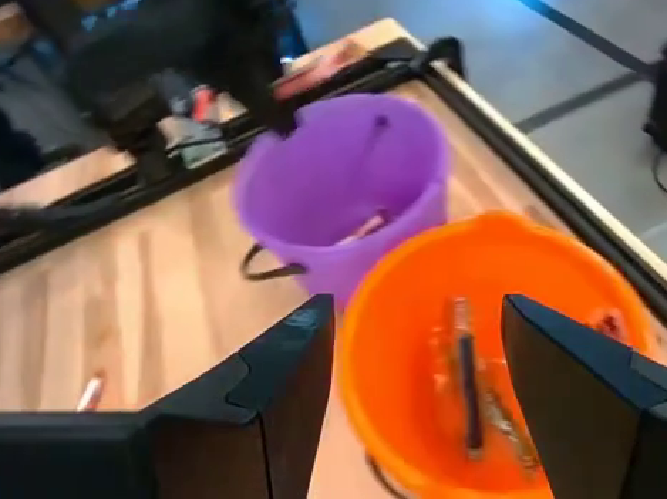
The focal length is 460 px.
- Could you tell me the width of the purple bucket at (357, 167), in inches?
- 7 inches
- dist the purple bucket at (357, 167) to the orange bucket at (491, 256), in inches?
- 8 inches
